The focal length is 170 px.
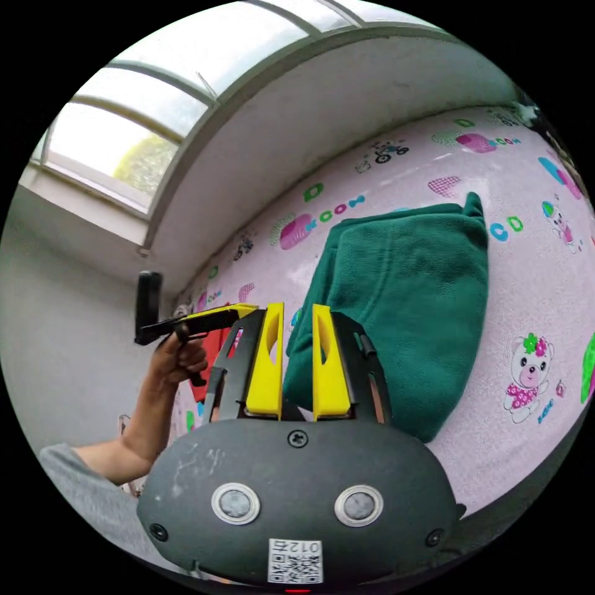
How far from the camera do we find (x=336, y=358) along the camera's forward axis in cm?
7.8

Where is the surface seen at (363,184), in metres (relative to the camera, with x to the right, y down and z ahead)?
(0.197, -0.353, 0.419)

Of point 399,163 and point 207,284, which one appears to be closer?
point 399,163

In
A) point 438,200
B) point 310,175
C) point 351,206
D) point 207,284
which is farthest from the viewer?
point 207,284

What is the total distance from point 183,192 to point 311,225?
0.622 metres

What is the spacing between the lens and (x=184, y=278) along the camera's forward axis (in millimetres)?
1117

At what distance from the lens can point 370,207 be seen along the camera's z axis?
1.258 feet

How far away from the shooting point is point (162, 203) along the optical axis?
602mm

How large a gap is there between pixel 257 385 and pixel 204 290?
1.014 metres

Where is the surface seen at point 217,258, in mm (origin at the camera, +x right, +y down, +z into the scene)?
(-461, -266, 925)

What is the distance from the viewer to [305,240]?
1.646ft

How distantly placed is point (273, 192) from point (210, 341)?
2.204 feet

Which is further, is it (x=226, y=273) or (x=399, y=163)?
(x=226, y=273)

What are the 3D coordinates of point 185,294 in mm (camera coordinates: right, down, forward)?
(-868, -72, 1183)

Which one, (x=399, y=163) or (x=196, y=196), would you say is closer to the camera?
(x=399, y=163)

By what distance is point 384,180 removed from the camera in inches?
14.80

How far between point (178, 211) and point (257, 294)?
24.74 inches

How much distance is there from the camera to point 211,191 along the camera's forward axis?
62.0cm

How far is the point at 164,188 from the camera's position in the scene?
0.538m

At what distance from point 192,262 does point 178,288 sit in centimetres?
38.9

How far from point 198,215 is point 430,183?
938mm

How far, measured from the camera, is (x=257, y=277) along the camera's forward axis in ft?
1.980

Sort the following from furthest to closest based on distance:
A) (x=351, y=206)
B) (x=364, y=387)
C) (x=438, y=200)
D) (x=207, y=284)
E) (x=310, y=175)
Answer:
(x=207, y=284)
(x=310, y=175)
(x=351, y=206)
(x=438, y=200)
(x=364, y=387)
